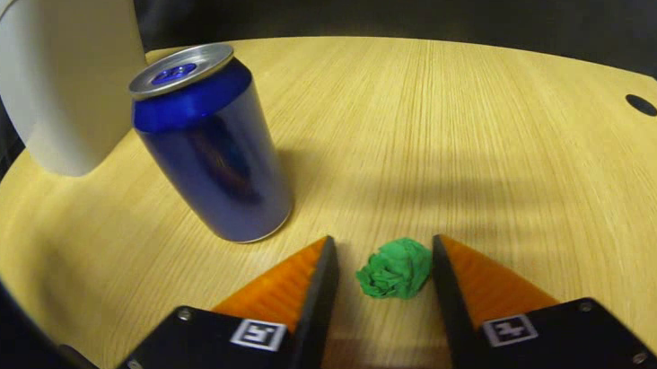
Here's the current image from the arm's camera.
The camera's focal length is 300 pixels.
**Question:** Let me know the depth of the spot at pixel (340, 251). Use cm. Roughly is fine. Number only.
**Answer:** 15

**Question:** between the spot at pixel (378, 146) and the spot at pixel (424, 321) which is further from camera
**Answer:** spot at pixel (378, 146)

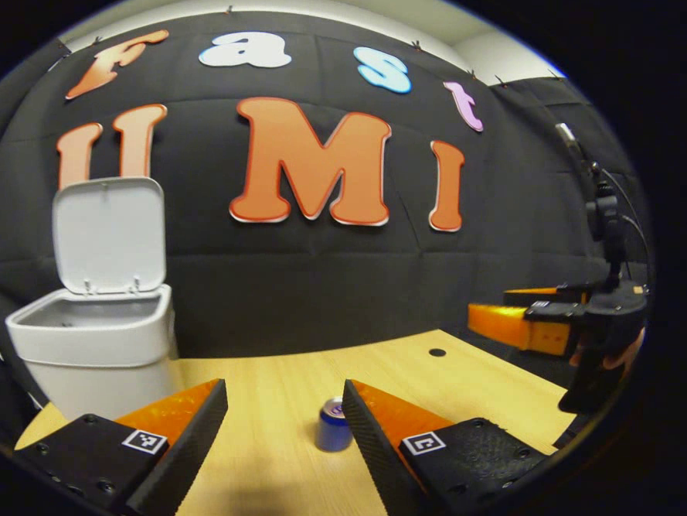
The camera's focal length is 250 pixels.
**Question:** Let me know the depth of the spot at pixel (303, 380). Use cm. Roughly is fine. Number only.
**Answer:** 49

**Question:** between the spot at pixel (354, 350) and the spot at pixel (246, 381) which is further from camera
**Answer:** spot at pixel (354, 350)

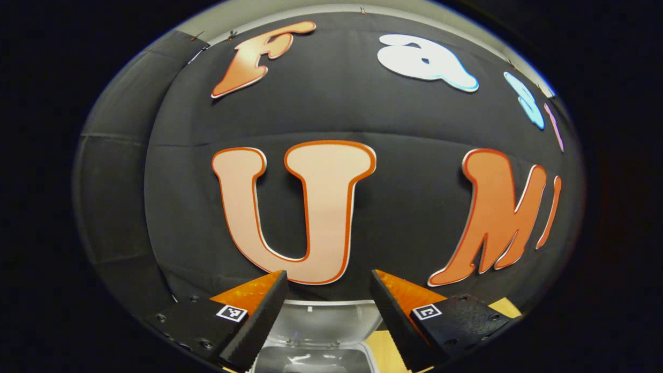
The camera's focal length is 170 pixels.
**Question:** Let me know the depth of the spot at pixel (264, 291). Use cm. Roughly is fine. Number only.
**Answer:** 10

